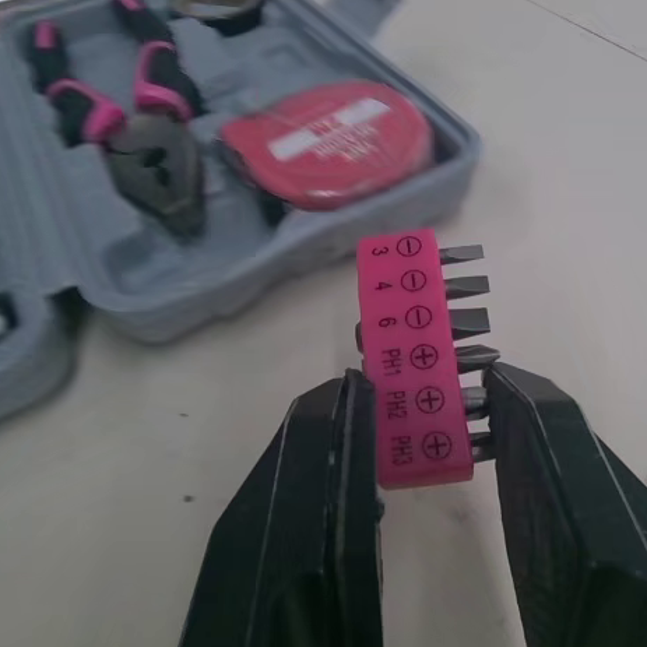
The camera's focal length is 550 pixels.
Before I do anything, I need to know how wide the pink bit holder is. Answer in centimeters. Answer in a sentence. Side to side, the width of the pink bit holder is about 1.7 centimeters.
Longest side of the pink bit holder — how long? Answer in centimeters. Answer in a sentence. The length of the pink bit holder is about 4.7 centimeters.
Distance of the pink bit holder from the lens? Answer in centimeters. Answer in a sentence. The camera sees the pink bit holder at a depth of 9.9 centimeters.
